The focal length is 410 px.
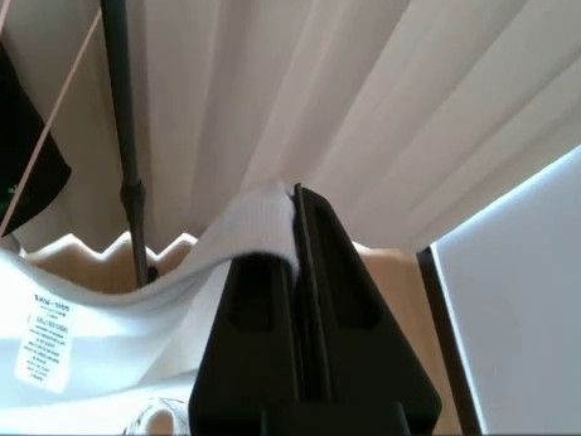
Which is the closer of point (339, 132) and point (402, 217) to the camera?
point (339, 132)

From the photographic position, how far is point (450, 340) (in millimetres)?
1478

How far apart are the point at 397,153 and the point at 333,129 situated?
19.8 centimetres

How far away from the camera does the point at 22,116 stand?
0.60 meters

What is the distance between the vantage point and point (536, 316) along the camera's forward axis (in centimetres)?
116.3

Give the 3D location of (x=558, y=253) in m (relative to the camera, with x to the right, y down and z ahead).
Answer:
(0.687, 0.092, 1.110)

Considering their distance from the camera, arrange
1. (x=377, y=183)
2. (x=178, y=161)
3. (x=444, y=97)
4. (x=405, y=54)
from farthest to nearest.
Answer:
(x=377, y=183), (x=178, y=161), (x=444, y=97), (x=405, y=54)

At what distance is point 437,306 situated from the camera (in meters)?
1.54

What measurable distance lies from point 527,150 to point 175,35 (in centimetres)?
87.1

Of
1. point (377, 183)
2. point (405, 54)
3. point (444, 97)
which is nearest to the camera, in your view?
point (405, 54)

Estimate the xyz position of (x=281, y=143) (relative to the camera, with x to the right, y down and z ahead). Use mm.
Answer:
(-21, -170, 937)

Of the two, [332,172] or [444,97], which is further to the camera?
[332,172]

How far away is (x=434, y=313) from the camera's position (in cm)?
156.4

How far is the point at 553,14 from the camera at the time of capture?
68.4 centimetres

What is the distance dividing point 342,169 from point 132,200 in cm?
60.9

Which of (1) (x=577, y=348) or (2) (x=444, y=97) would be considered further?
(1) (x=577, y=348)

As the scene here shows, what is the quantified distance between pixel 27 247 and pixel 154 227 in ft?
1.33

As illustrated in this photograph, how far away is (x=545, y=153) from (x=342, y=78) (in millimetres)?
619

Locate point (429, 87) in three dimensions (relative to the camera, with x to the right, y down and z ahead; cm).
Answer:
(26.3, -24.9, 81.1)

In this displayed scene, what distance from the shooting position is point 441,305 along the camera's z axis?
60.12 inches

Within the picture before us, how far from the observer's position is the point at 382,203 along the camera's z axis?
124.5cm

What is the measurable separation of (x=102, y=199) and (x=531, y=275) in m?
1.20

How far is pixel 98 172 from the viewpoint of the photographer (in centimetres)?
97.5
